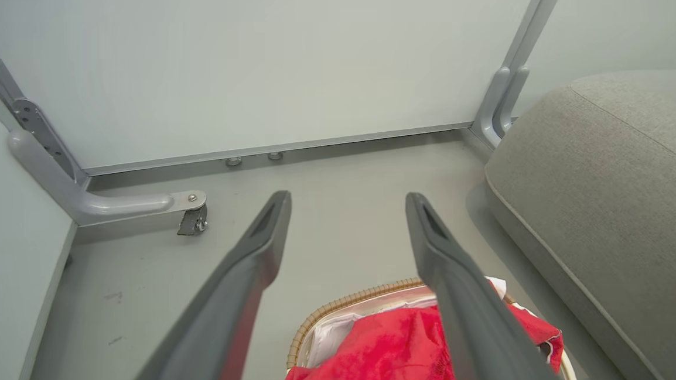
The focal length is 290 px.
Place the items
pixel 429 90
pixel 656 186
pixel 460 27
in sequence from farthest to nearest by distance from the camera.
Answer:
pixel 429 90, pixel 460 27, pixel 656 186

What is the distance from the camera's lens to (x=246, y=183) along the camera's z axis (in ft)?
2.166

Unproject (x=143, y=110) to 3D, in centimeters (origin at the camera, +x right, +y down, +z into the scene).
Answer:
(-34.1, -14.0, 49.7)

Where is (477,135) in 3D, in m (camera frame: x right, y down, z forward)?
(0.381, -0.150, 0.774)

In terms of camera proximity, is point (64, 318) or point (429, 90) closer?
point (64, 318)

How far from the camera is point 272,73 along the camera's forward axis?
0.522 meters

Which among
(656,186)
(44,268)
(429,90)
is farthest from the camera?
(429,90)

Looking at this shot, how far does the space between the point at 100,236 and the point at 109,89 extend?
0.901 ft

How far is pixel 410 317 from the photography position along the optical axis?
1.121 feet

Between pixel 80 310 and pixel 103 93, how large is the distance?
0.351 meters

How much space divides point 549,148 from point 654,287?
0.220 meters

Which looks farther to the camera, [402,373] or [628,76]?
[628,76]

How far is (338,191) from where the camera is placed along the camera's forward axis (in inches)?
26.30

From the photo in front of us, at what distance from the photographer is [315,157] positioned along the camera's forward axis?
74.5 cm

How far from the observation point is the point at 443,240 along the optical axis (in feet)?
0.269

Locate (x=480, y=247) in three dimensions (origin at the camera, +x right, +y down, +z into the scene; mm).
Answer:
(295, 120, 589)

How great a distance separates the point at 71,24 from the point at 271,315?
0.519m

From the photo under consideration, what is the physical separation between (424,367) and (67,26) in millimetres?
621

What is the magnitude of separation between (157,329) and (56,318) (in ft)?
0.542

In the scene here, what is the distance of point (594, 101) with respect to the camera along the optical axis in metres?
0.395

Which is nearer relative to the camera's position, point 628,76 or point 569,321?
point 628,76

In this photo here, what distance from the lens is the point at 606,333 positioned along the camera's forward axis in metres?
0.402

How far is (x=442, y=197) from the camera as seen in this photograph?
68.0 centimetres
